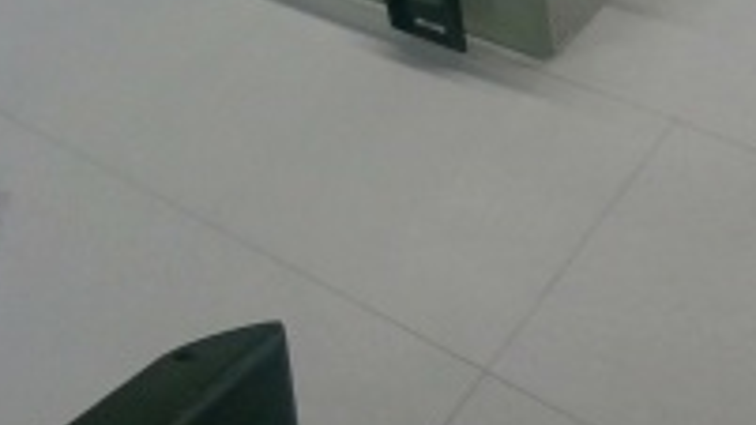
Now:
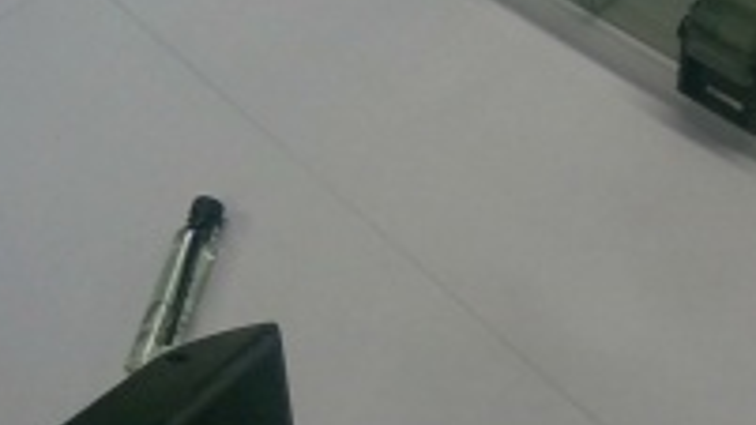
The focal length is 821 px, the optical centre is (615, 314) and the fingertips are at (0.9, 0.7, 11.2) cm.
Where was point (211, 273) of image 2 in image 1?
out of view
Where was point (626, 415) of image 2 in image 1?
[368, 286]
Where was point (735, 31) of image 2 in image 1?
out of view
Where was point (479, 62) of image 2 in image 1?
[219, 35]
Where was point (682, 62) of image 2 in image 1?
[388, 0]
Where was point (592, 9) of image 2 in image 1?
out of view
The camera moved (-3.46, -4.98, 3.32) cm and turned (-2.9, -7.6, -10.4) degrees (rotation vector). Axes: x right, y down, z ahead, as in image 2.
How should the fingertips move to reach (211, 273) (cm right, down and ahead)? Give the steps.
In image 1: out of view, so can't triangulate
Estimated depth ≈ 21.4 cm
Right of the camera = (x − centre x) × depth ÷ focal length = (211 − 615) × 21.4 ÷ 821 = -10.5 cm
Down from the camera = (y − centre y) × depth ÷ focal length = (273 − 314) × 21.4 ÷ 821 = -1.1 cm
From the fingertips = (right, down, depth) − fingertips = (-10.5, -1.1, 21.4) − (0.9, 0.7, 11.2) = (-11.4, -1.8, 10.2) cm
Between the fingers? no
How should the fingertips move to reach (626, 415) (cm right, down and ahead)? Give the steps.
In image 1: (368, 286)
Lens distortion: small
With the camera's turn undone = (368, 286) rotated by (2.9, 7.6, 10.4) degrees = (494, 213)
Disparity in y = 213 − 415 = -202 px
Pixels from centre = 213 − 314 = -101 px
Depth = (focal length × move down − pixels from centre × move ahead) ÷ disparity = (821 × (-4.98) − (-101) × 3.32) ÷ (-202) = (-4088.58 − (-335.32)) ÷ (-202) = -3753.26 ÷ (-202) = 18.6 cm
Right of the camera = (x − centre x) × depth ÷ focal length = (626 − 615) × 18.6 ÷ 821 = 0.2 cm
Down from the camera = (y − centre y) × depth ÷ focal length = (415 − 314) × 18.6 ÷ 821 = 2.3 cm
From the fingertips = (right, down, depth) − fingertips = (0.2, 2.3, 18.6) − (0.9, 0.7, 11.2) = (-0.7, 1.6, 7.4) cm
Between the fingers? no
